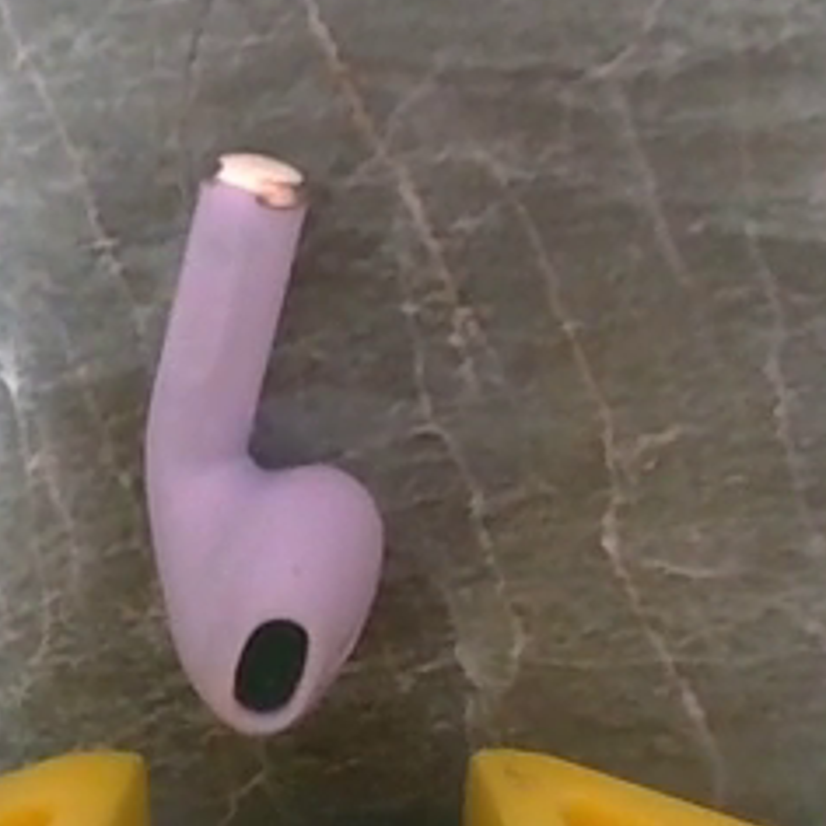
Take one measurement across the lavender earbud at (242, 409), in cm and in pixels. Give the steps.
Physical size ≈ 3.0 cm
Edge pixels: (200, 197), (303, 712)
Size in the image = √((303 − 200)² + (712 − 197)²) = 525 px
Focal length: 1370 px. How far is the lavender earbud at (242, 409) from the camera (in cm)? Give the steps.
Depth = focal length × physical size ÷ size in the image = 1370 × 3.0 ÷ 525 = 7.8 cm
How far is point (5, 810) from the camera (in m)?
0.08
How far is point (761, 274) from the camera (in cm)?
8.0
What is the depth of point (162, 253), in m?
0.08
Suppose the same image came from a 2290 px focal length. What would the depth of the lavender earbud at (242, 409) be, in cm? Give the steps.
Depth = focal length × physical size ÷ size in the image = 2290 × 3.0 ÷ 525 = 13.1 cm
